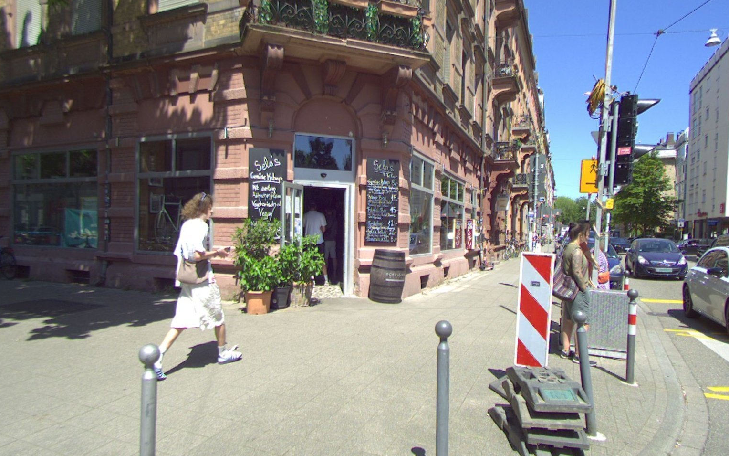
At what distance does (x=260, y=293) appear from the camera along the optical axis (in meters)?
7.50

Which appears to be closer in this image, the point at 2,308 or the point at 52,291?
the point at 2,308

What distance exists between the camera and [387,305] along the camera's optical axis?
8.45 metres

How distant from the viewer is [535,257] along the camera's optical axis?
13.4 feet

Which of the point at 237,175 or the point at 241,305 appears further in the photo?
the point at 237,175

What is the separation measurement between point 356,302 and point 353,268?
0.81 meters

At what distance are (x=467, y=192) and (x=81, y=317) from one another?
47.2 feet

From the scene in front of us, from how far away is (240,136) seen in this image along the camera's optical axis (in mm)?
8433

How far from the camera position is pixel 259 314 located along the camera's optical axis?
285 inches

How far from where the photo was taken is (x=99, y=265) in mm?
9690

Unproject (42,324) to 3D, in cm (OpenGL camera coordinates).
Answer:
(-446, -128, -644)

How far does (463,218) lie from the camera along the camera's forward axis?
1655cm

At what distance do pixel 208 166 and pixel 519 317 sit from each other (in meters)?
6.10

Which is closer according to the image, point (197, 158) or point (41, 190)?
point (197, 158)

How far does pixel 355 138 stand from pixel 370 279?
8.64 ft

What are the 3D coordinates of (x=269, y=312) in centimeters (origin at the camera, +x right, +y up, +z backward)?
(-151, -129, -747)

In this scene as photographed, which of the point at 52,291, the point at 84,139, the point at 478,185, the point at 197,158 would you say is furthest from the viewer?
the point at 478,185

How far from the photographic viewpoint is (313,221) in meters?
10.1

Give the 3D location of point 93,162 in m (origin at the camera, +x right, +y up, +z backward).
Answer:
(-5.63, 1.31, -9.75)

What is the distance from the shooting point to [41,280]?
1041 cm

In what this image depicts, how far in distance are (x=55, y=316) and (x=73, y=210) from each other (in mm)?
4182

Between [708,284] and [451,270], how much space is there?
7.25 m

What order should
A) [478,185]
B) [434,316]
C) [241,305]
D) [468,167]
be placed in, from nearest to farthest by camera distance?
[241,305] → [434,316] → [468,167] → [478,185]
